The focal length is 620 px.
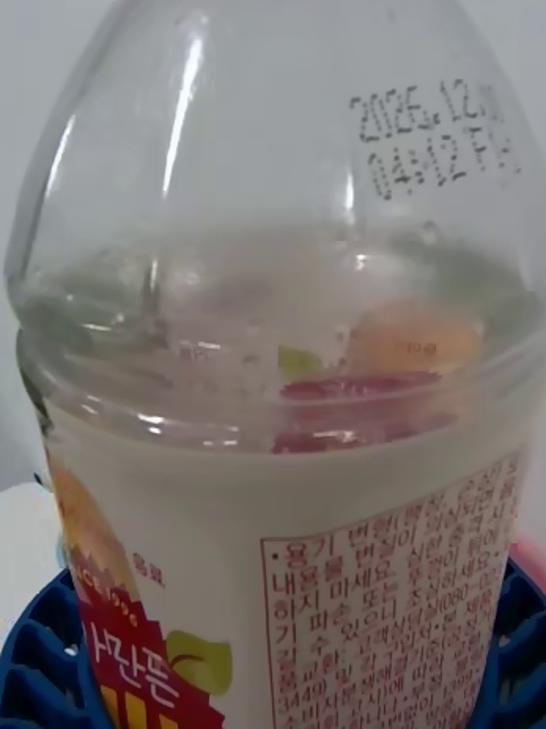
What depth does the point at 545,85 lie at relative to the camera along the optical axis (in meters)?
0.257

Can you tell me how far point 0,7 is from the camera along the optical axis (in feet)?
1.812

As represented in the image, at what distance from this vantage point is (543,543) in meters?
0.343

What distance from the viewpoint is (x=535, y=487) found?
33.2 cm

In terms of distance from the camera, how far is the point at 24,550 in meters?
0.805

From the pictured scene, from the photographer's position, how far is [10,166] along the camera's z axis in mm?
649

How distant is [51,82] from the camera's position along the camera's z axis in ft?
1.740

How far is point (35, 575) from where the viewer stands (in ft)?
2.460
